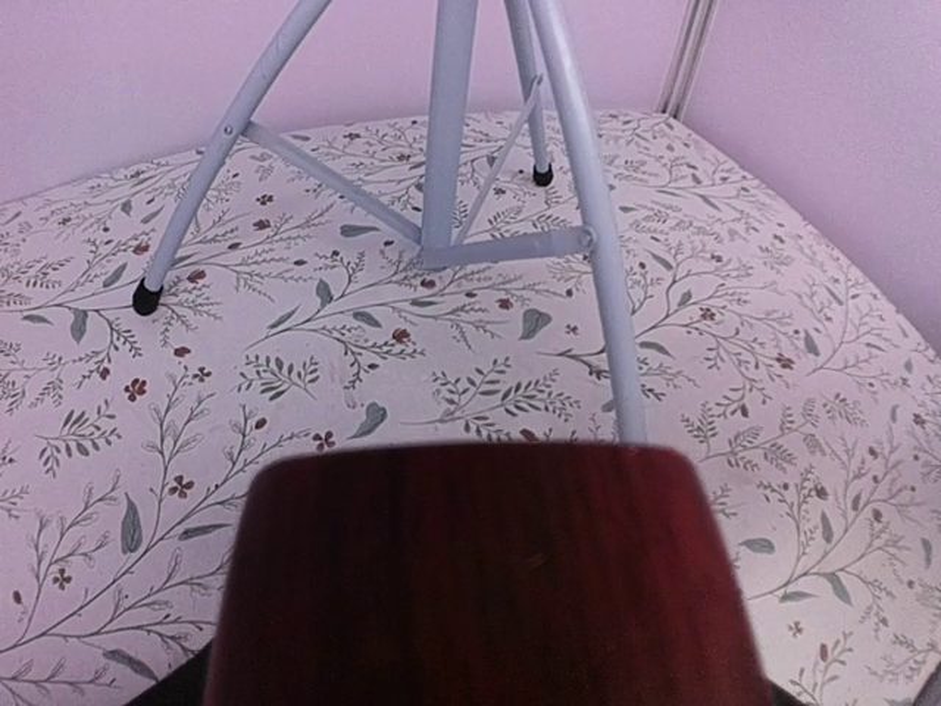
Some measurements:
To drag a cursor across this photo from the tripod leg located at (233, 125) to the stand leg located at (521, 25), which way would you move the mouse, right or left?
Right.
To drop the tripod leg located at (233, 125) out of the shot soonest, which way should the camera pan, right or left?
Right.
